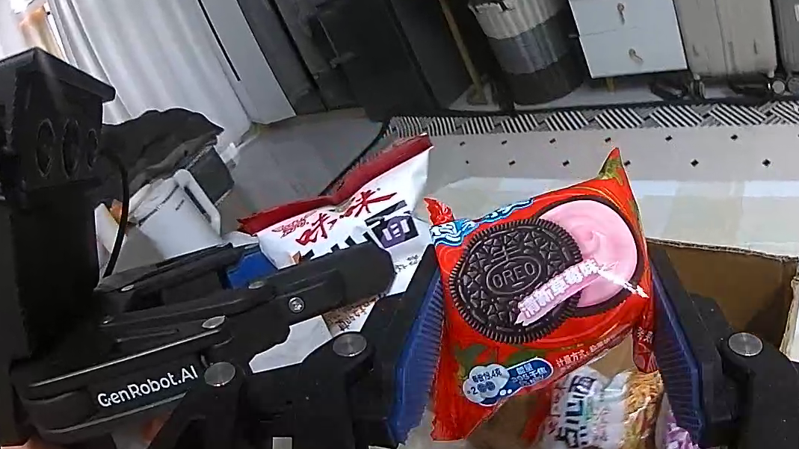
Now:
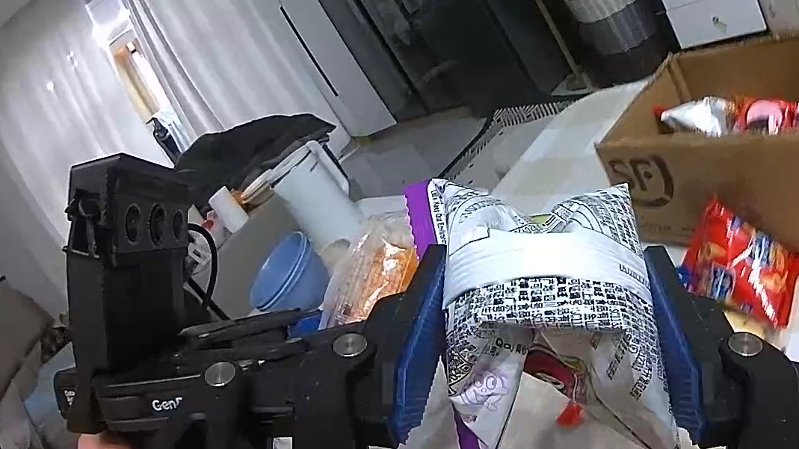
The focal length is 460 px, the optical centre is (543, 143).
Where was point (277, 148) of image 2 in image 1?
[165, 149]
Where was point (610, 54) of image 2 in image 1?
[514, 74]
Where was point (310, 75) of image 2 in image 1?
[215, 56]
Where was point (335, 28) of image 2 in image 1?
[241, 10]
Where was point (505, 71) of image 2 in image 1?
[405, 78]
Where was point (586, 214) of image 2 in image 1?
moved
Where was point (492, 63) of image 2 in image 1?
[392, 67]
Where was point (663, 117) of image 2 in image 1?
hidden
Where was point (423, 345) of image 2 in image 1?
on the gripper
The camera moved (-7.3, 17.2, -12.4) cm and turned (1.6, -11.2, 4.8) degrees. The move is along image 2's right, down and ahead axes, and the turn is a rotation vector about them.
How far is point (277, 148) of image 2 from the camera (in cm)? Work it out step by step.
Match in image 1: (165, 149)
Lens distortion: too large to triangulate
Estimated depth ≈ 176.4 cm
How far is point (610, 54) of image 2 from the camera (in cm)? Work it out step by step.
Match in image 1: (514, 74)
Lens distortion: small
Without the rotation = (514, 74) rotated by (-1.6, 11.2, -4.8) degrees = (599, 86)
Shift in y = 86 − 54 = 32 px
Pixels from centre = 86 − 143 = -57 px
Depth = (focal length × move down − pixels from centre × move ahead) ÷ shift = (460 × 17.2 − (-57) × (-12.4)) ÷ 32 = (7912 − 706.8) ÷ 32 = 7205.2 ÷ 32 = 225.2 cm
